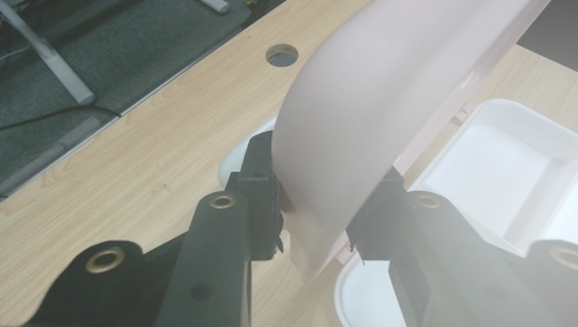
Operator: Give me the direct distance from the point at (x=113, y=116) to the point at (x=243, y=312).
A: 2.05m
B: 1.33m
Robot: B
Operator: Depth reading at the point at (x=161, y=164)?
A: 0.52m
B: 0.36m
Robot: B
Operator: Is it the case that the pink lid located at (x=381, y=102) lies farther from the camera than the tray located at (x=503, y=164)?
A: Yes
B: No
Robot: B
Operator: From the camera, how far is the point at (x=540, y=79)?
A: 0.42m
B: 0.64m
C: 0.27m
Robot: A
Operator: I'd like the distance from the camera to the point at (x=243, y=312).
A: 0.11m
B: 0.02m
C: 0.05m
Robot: C
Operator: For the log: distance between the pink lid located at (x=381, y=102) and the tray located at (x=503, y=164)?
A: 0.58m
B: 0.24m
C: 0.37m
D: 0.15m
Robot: B
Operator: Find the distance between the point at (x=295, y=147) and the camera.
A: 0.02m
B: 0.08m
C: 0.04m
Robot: B
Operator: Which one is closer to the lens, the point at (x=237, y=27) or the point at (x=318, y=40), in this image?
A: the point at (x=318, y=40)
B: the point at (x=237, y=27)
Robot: A
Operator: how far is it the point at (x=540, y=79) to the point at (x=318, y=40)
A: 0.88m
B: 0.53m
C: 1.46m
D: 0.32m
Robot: D
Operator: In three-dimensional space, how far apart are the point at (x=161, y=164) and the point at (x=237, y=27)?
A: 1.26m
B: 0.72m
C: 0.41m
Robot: A
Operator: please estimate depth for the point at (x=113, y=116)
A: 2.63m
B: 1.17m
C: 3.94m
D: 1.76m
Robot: B
